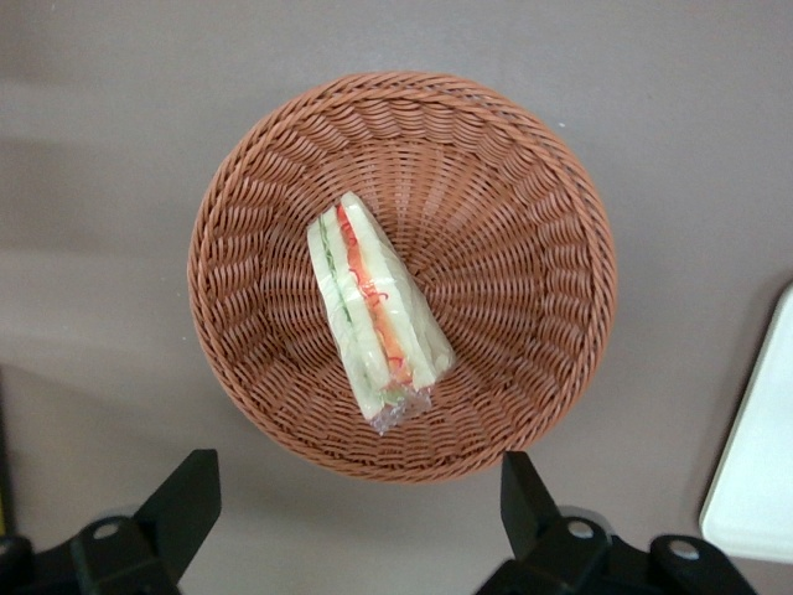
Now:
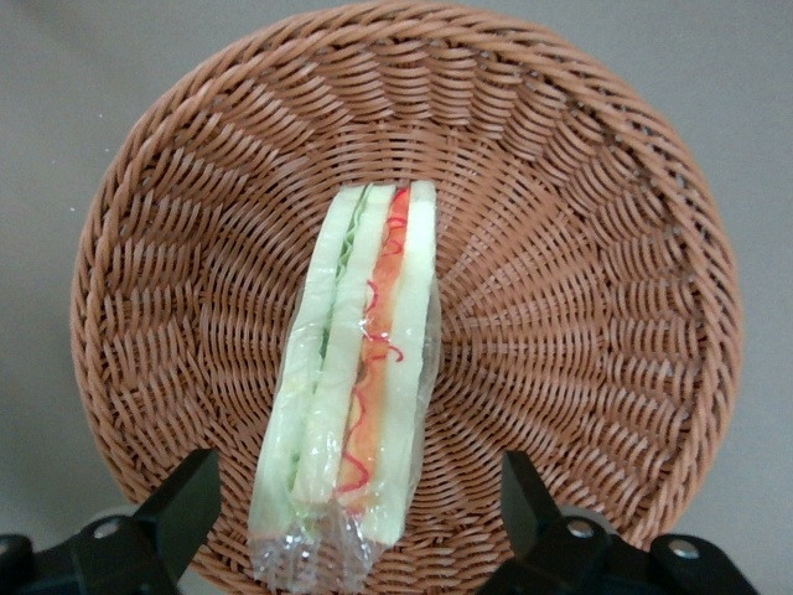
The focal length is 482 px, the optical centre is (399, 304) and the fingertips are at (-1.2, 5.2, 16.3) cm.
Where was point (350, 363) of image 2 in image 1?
[364, 315]
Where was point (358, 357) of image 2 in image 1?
[367, 310]
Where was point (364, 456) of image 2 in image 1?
[395, 352]
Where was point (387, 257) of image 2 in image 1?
[351, 250]
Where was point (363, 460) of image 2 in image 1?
[395, 354]
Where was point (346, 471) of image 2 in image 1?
[391, 365]
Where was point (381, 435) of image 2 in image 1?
[396, 338]
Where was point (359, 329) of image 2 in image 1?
[359, 296]
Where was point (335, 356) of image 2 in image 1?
[355, 317]
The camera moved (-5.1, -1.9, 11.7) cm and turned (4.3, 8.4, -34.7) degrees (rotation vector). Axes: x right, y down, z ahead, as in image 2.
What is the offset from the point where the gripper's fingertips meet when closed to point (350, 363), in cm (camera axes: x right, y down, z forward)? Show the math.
In image 1: (364, 315)
Lens distortion: small
Without the rotation = (364, 315) rotated by (-4.3, -8.4, 34.7) degrees = (285, 306)
Disparity in x = 285 − 350 = -65 px
Pixels from centre = 285 − 399 = -114 px
Depth = (focal length × move right − pixels from centre × move ahead) / disparity = (482 × (-5.1) − (-114) × 11.7) / (-65) = (-2458.2 − (-1333.8)) / (-65) = -1124.4 / (-65) = 17.3 cm
Right of the camera = (x − centre x) × depth / focal length = (350 − 399) × 17.3 / 482 = -1.8 cm
Down from the camera = (y − centre y) × depth / focal length = (363 − 304) × 17.3 / 482 = 2.1 cm
Offset = (right, down, depth) − fingertips = (-1.8, 2.1, 17.3) − (-1.2, 5.2, 16.3) = (-0.6, -3.1, 1.0) cm
If I closed now, would that point be between the fingertips? no
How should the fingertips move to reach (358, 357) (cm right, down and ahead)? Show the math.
In image 1: (367, 310)
Lens distortion: small
Without the rotation = (367, 310) rotated by (-4.3, -8.4, 34.7) degrees = (291, 304)
Disparity in x = 291 − 358 = -67 px
Pixels from centre = 291 − 399 = -108 px
Depth = (focal length × move right − pixels from centre × move ahead) / disparity = (482 × (-5.1) − (-108) × 11.7) / (-67) = (-2458.2 − (-1263.6)) / (-67) = -1194.6 / (-67) = 17.8 cm
Right of the camera = (x − centre x) × depth / focal length = (358 − 399) × 17.8 / 482 = -1.5 cm
Down from the camera = (y − centre y) × depth / focal length = (357 − 304) × 17.8 / 482 = 2.0 cm
Offset = (right, down, depth) − fingertips = (-1.5, 2.0, 17.8) − (-1.2, 5.2, 16.3) = (-0.3, -3.2, 1.5) cm
If I closed now, would that point be between the fingertips? no
